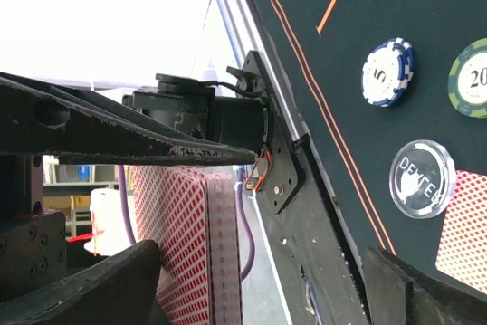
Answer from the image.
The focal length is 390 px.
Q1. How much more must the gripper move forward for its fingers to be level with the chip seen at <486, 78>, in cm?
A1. About 9.6 centimetres.

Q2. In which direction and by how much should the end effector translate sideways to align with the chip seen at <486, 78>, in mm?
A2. 115 millimetres right.

